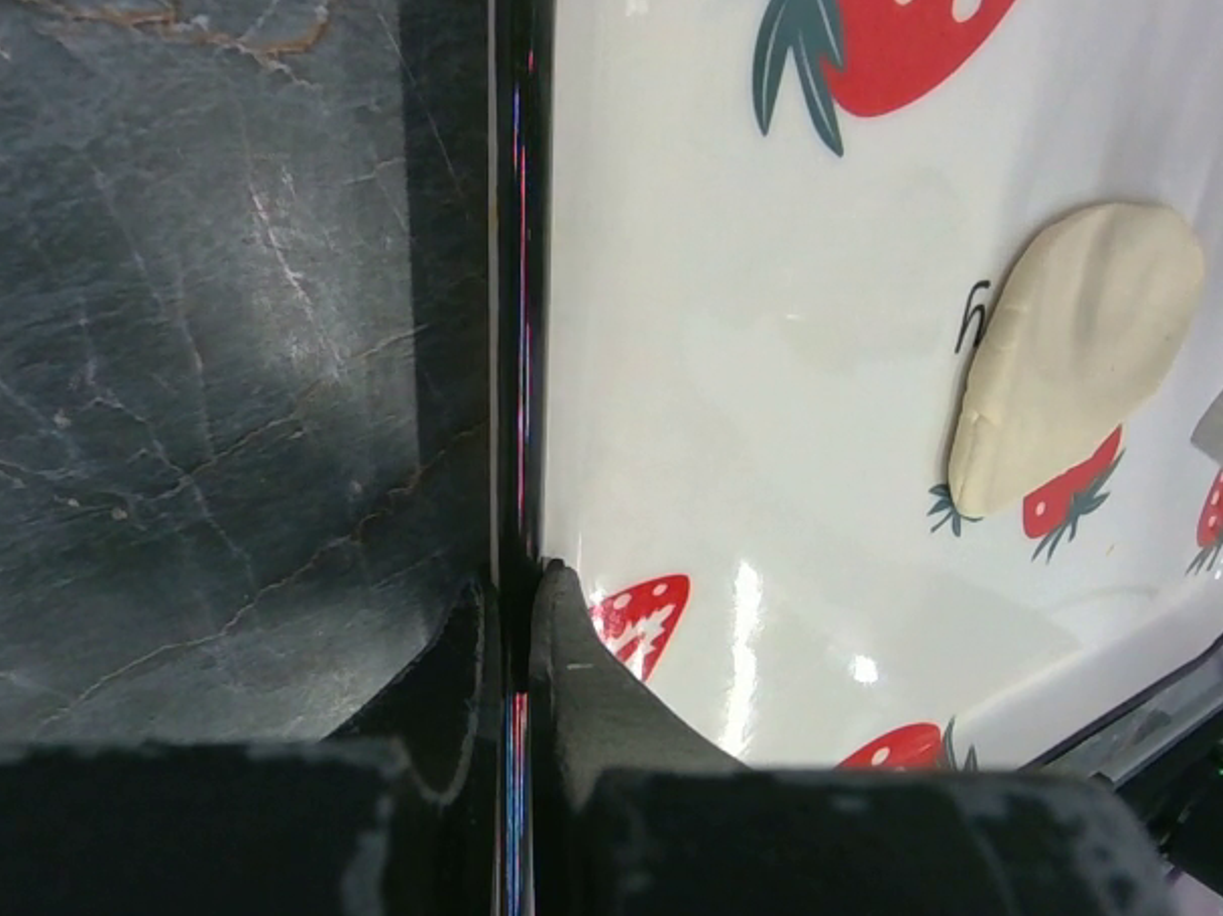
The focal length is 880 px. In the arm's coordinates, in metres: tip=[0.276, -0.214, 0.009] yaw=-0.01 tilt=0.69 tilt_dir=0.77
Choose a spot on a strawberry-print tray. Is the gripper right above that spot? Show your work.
Strawberry-print tray: pixel (828, 144)
Going straight down, the gripper lands at: (504, 574)
Error right in the picture ≈ 0.063 m
Error up in the picture ≈ 0.069 m
Picture right, in the arm's axes = (cos(yaw), sin(yaw)) = (cos(-0.01), sin(-0.01)) = (1.000, -0.010)
Picture up, in the arm's axes = (-sin(yaw), cos(yaw)) = (0.010, 1.000)
Move = error right × picture right + error up × picture up = 0.063 × (1.000, -0.010) + 0.069 × (0.010, 1.000) = (0.064, 0.068) m
Target = tip + move = (0.276, -0.214) + (0.064, 0.068) = (0.340, -0.146) m
Length of the move = √(0.064² + 0.068²) = 0.093 m
Lined up (within 0.02 m)? 0.093 ≥ 0.02, so no
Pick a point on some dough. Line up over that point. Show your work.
Dough: pixel (1106, 279)
Going straight down, the gripper lands at: (504, 574)
Error right in the picture ≈ 0.166 m
Error up in the picture ≈ 0.036 m
Picture right, in the arm's axes = (cos(yaw), sin(yaw)) = (cos(-0.01), sin(-0.01)) = (1.000, -0.010)
Picture up, in the arm's axes = (-sin(yaw), cos(yaw)) = (0.010, 1.000)
Move = error right × picture right + error up × picture up = 0.166 × (1.000, -0.010) + 0.036 × (0.010, 1.000) = (0.166, 0.034) m
Target = tip + move = (0.276, -0.214) + (0.166, 0.034) = (0.442, -0.180) m
Length of the move = √(0.166² + 0.034²) = 0.169 m
Lined up to begin with (within 0.02 m)? 0.169 ≥ 0.02, so no
